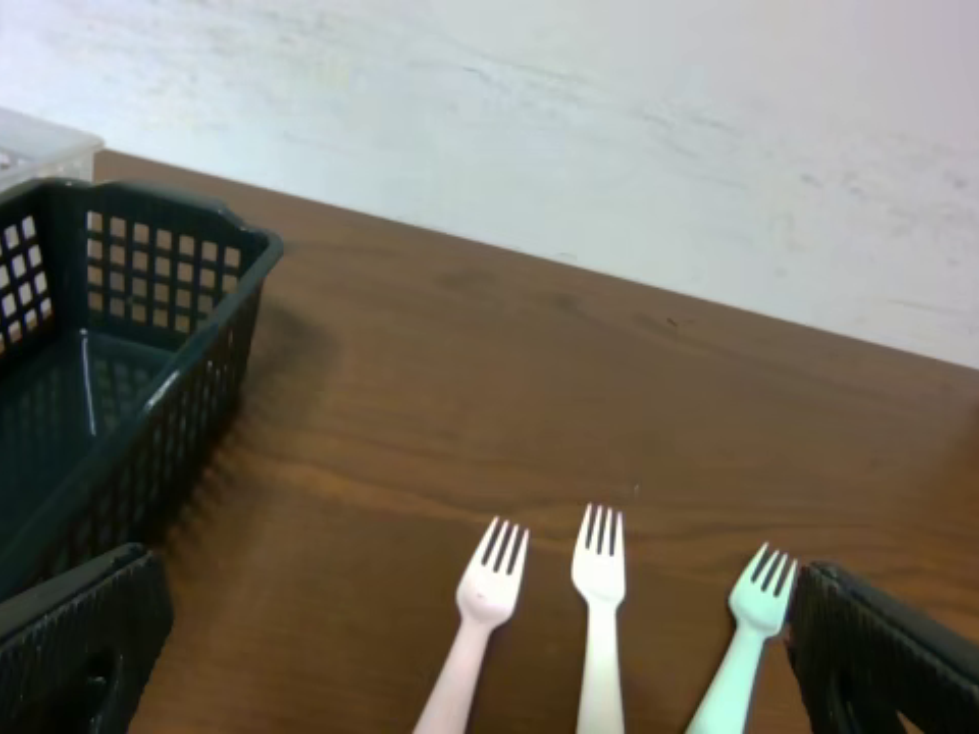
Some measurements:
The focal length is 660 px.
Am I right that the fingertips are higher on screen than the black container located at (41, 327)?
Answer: no
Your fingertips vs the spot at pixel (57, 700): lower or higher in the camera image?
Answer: higher
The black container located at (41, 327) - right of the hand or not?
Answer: no
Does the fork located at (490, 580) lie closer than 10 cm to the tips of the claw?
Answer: no
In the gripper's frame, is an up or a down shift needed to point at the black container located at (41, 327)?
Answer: down
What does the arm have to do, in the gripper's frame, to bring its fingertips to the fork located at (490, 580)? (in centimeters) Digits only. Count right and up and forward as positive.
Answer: [0.7, -13.8, 15.6]
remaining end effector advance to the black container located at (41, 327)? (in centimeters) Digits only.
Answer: 24.4
